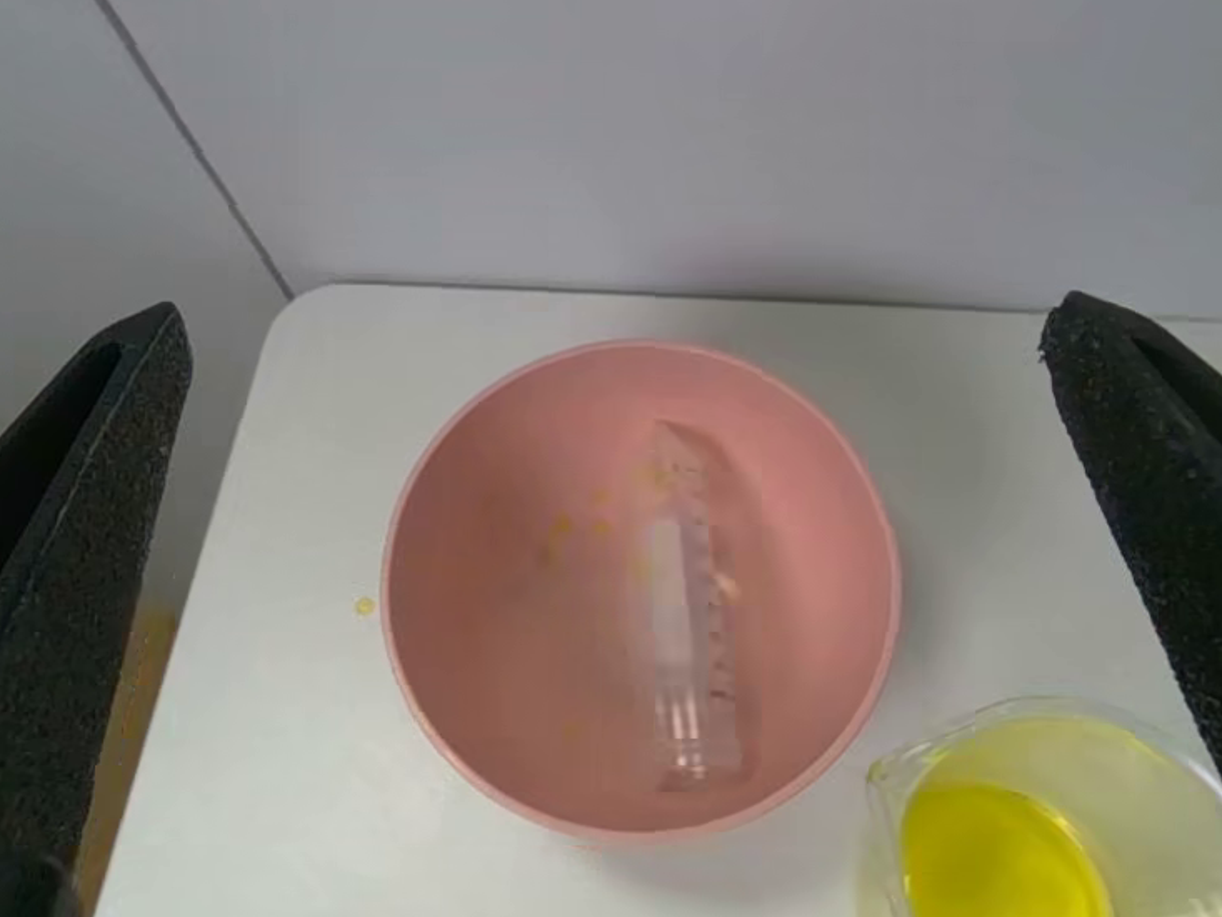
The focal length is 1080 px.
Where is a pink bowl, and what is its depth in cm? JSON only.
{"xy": [507, 542], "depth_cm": 37.5}
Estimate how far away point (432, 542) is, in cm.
34.3
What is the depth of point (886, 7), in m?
0.291
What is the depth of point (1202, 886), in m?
0.323
